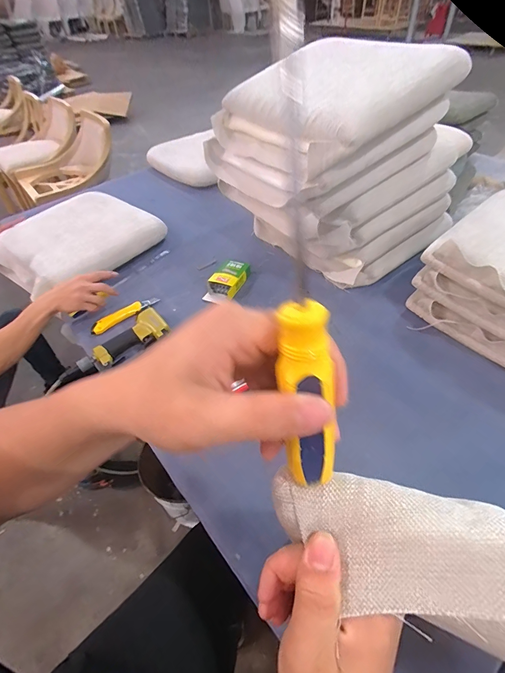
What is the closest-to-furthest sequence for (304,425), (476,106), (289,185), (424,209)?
1. (304,425)
2. (289,185)
3. (424,209)
4. (476,106)

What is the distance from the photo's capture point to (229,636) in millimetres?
585

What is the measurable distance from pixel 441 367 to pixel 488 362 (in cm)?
11.3

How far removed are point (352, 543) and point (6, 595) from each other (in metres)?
1.575

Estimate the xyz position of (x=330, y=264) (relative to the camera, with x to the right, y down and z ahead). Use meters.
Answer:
(0.219, -0.203, 0.960)

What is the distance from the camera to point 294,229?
2.777ft

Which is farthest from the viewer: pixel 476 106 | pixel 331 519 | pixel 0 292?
pixel 476 106

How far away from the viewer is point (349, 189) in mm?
761

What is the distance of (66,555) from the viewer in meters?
1.260

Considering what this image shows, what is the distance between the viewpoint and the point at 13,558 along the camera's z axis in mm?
1265

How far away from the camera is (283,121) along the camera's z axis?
0.773m

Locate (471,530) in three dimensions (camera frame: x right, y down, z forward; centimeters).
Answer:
(10.8, 9.6, 16.8)

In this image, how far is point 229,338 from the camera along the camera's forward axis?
17.7 cm

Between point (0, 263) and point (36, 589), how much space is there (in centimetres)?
114.8

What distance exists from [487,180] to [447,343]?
127.9 cm

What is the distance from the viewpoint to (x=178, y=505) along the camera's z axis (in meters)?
1.019

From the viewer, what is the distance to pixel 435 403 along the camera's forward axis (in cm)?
68.4

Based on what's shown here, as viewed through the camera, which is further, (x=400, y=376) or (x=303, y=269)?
(x=303, y=269)

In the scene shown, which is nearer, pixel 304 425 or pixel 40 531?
pixel 304 425

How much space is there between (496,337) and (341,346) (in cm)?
30.6

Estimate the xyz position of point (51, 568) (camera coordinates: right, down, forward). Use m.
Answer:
(-0.733, 0.846, 1.241)

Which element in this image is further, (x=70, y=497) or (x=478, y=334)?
(x=70, y=497)

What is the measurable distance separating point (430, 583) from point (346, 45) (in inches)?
43.64
